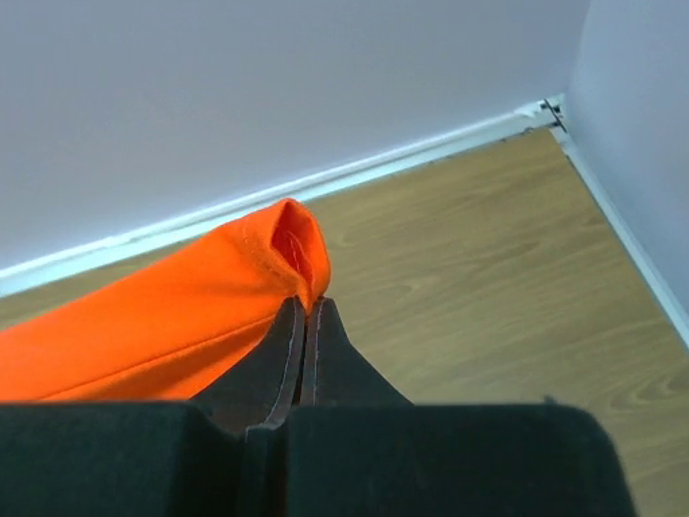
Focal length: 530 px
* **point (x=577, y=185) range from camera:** 55.8 cm
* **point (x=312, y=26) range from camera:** 44.7 cm
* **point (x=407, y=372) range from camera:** 49.6 cm
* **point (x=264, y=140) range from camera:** 55.4 cm
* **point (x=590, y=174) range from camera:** 57.3 cm
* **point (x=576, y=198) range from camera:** 55.2 cm
